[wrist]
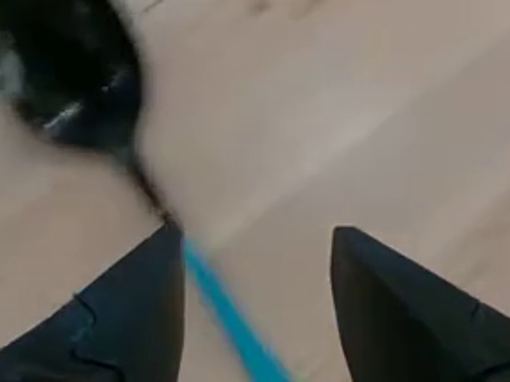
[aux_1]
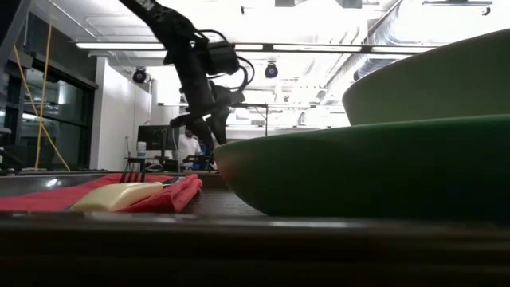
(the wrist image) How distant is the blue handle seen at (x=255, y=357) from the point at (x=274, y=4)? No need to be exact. Roughly 11 centimeters.
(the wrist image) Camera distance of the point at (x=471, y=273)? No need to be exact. Roughly 20 centimeters.
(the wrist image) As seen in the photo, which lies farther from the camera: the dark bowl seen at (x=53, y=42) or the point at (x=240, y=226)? The point at (x=240, y=226).
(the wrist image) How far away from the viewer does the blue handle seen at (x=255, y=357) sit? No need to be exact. Roughly 18 centimeters.
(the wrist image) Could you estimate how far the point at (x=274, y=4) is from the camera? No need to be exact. Roughly 17 centimeters.
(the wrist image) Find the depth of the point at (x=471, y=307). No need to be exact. Roughly 8 centimeters.
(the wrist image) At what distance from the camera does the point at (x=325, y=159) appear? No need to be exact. Roughly 18 centimeters.
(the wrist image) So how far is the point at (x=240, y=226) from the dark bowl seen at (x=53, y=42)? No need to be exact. Roughly 8 centimeters.
